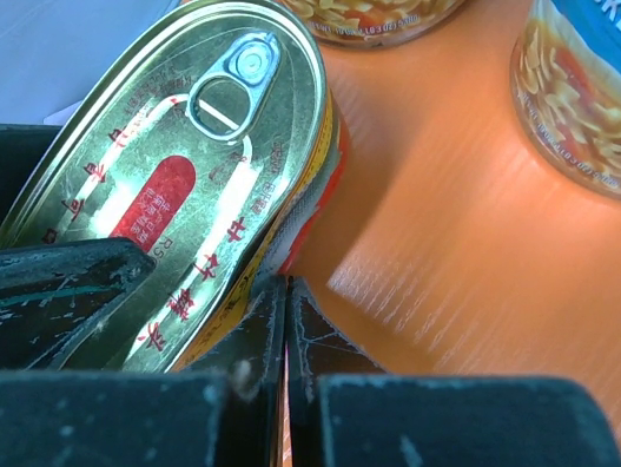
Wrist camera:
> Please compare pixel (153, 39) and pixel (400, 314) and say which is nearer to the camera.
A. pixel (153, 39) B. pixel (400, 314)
A
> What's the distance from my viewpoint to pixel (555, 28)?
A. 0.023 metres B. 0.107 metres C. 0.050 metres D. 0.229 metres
B
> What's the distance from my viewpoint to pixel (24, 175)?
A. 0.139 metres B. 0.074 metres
A
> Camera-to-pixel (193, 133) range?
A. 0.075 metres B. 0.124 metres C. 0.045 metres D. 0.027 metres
B
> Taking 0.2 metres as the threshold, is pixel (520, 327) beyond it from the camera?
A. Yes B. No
B
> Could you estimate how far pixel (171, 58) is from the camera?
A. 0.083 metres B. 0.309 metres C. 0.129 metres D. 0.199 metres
C
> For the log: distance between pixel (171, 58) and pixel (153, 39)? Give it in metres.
0.008 metres
